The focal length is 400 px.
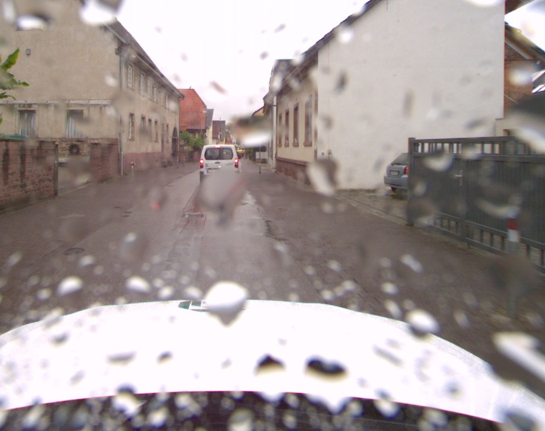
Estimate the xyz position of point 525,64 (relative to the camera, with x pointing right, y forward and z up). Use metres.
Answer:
(10.26, 17.69, 6.28)

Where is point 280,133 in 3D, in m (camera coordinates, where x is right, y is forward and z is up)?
(0.41, 25.64, 5.17)

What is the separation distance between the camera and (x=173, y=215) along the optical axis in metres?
9.09

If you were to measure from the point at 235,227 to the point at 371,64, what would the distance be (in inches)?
389

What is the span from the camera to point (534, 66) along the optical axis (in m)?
17.7

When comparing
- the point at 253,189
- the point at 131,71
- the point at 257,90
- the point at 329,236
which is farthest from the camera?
the point at 257,90

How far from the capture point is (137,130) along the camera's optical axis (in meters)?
23.3

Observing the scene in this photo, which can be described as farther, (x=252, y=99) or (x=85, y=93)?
(x=252, y=99)

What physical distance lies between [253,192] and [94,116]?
10691 mm

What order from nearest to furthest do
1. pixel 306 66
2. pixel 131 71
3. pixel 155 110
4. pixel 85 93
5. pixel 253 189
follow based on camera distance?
pixel 253 189 → pixel 306 66 → pixel 85 93 → pixel 131 71 → pixel 155 110

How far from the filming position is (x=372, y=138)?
15.5m

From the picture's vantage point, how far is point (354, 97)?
15156 mm

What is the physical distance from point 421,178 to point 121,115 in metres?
16.4

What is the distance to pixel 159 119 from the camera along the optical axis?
2965 centimetres

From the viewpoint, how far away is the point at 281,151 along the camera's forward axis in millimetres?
24820

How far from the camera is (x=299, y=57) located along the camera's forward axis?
1451 centimetres

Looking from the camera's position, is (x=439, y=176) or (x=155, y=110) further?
(x=155, y=110)

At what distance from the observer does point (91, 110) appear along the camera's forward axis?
19305 mm

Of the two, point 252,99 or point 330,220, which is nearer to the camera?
point 330,220

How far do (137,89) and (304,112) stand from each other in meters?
11.6

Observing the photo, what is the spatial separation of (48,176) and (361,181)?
10.7 m

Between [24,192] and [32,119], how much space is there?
13481 millimetres

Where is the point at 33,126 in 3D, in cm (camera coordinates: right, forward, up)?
(-1300, 1947, 461)
